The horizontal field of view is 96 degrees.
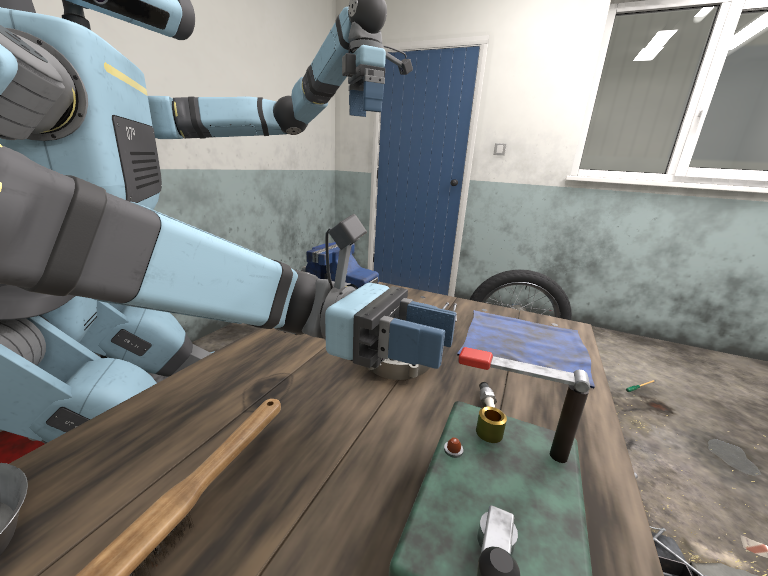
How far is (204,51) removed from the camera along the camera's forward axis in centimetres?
191.1

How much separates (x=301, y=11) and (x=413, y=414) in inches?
121.10

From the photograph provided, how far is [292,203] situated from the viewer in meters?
2.834

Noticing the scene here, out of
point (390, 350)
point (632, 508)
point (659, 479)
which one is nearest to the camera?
point (390, 350)

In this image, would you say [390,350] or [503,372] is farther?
[503,372]

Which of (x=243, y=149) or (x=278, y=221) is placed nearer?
(x=243, y=149)

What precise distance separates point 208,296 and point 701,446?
7.209 feet

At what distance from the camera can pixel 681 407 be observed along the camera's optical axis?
184.6 centimetres

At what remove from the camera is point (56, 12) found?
134.1 cm

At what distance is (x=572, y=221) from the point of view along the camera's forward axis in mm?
2614

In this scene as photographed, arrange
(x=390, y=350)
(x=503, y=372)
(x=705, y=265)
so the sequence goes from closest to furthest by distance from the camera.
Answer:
(x=390, y=350), (x=503, y=372), (x=705, y=265)

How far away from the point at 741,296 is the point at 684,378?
0.795 metres

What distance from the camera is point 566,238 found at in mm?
2665

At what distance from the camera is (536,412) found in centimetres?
50.1

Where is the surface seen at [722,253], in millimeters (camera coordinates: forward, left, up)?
(2309, -2280, 232)

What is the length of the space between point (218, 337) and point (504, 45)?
112.63 inches

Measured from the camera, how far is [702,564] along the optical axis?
3.530ft

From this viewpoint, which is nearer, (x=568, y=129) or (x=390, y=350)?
(x=390, y=350)

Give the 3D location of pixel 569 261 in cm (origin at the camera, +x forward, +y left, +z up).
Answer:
(270.4, -146.3, 20.9)

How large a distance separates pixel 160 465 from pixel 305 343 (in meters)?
0.301

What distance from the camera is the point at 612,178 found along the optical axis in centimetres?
246.8

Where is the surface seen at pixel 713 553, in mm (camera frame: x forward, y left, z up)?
(1131, -1087, -876)

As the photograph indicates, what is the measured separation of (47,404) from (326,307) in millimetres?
626
